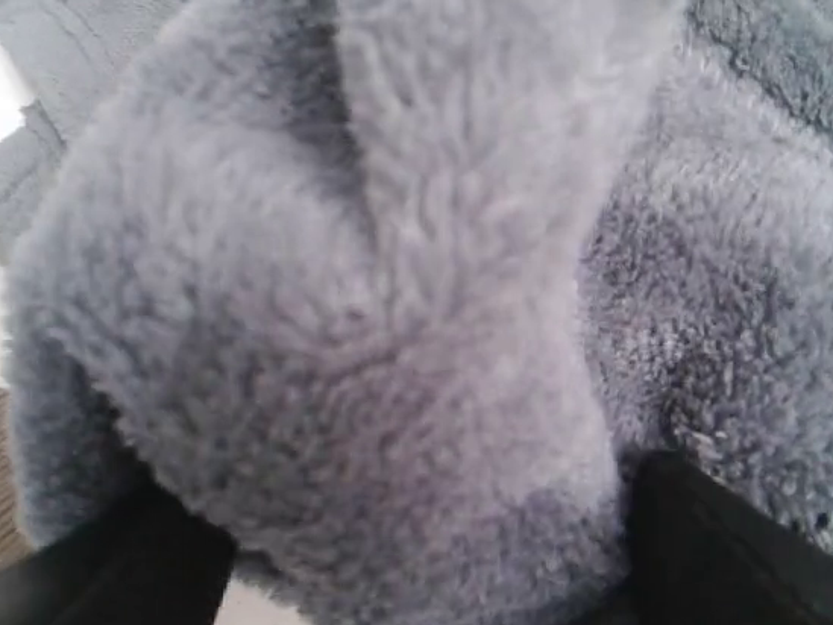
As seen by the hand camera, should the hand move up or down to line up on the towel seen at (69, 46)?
Up.
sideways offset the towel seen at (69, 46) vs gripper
Left: 4.2 inches.
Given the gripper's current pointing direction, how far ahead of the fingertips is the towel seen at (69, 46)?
5.7 inches.
